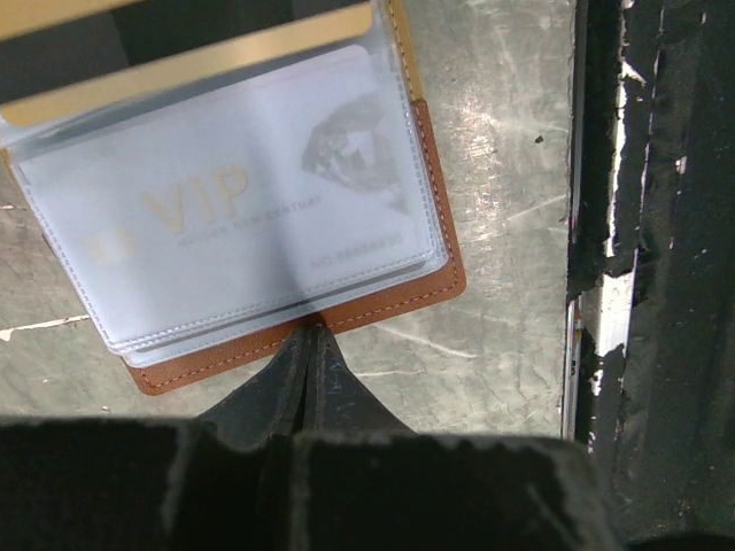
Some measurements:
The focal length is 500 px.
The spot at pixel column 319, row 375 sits 10.0 centimetres from the camera.
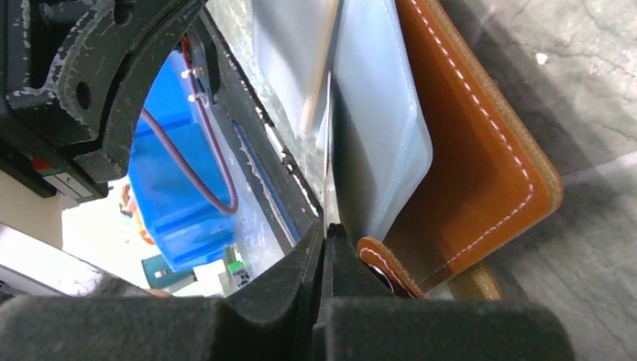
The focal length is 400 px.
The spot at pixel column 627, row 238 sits 6.9 centimetres from the camera.
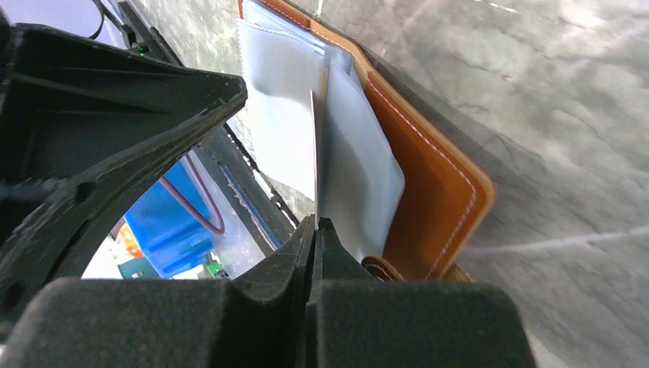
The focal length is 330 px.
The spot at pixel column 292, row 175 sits 18.9 centimetres from the camera.
